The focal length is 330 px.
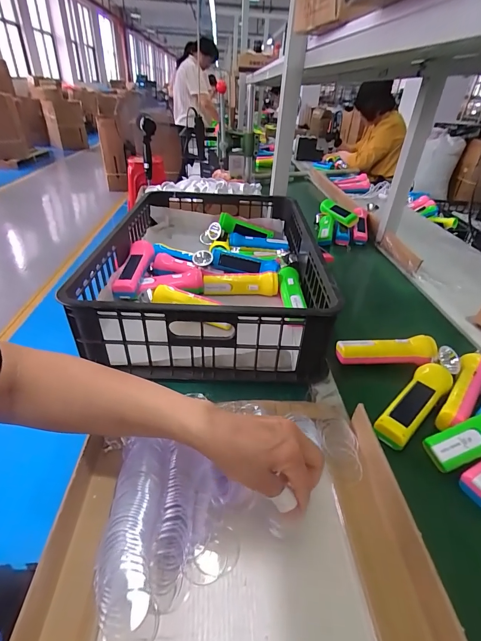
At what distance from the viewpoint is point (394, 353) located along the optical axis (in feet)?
1.82

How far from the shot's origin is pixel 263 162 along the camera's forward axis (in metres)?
2.00

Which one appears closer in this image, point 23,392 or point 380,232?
point 23,392

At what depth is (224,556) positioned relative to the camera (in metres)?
0.33

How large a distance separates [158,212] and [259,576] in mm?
802

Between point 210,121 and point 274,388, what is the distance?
2165 millimetres

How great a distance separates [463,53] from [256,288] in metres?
0.50

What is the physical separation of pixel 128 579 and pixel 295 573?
154 mm

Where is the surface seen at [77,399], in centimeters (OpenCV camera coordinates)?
(-15.1, 7.3, 31.2)

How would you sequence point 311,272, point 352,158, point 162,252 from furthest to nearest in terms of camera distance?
point 352,158 > point 162,252 > point 311,272

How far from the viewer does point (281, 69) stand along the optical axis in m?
1.02

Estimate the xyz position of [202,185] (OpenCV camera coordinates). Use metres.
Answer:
(-0.121, -0.433, 1.076)

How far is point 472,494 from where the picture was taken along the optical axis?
1.263 ft

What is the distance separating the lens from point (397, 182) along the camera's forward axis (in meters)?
1.04

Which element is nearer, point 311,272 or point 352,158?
point 311,272

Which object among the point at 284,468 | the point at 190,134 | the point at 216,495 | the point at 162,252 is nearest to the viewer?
the point at 284,468

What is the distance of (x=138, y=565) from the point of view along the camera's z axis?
1.026ft

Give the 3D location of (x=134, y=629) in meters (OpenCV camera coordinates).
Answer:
(-0.089, 0.259, 0.281)

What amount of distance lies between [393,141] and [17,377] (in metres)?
2.06

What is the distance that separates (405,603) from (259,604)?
12.7 centimetres

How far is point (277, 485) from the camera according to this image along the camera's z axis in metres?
0.31

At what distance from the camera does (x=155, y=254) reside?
29.41 inches

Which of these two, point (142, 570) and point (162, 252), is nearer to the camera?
point (142, 570)
